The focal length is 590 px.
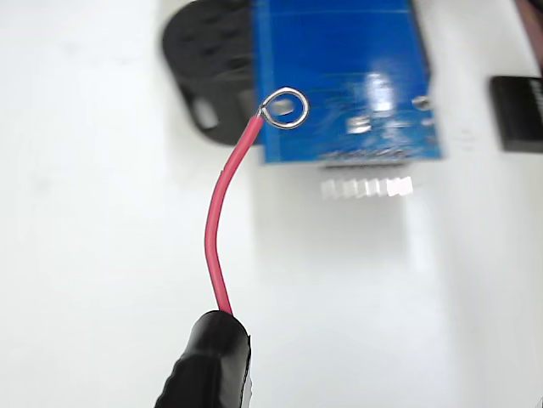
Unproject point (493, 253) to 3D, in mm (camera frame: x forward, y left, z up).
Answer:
(324, -121, -28)

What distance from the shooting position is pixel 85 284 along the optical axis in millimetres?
339

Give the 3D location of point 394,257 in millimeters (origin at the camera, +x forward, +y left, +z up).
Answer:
(329, -61, -29)

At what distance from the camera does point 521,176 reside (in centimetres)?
34.1

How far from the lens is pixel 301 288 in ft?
1.07

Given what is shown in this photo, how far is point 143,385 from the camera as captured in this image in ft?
1.02

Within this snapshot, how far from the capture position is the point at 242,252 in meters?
0.34

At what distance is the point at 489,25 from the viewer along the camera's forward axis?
0.39 m

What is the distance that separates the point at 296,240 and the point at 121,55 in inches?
7.74

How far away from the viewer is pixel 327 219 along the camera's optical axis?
342mm

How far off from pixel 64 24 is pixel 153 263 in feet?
0.76

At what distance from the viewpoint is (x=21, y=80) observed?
410 mm

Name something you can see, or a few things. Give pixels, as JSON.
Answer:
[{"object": "red wire", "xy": [215, 204]}, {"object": "ring terminal", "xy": [285, 109]}]

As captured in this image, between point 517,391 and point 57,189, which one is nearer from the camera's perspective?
point 517,391

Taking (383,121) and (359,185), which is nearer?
(383,121)

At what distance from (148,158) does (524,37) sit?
282 mm

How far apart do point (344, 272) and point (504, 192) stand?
0.11 meters
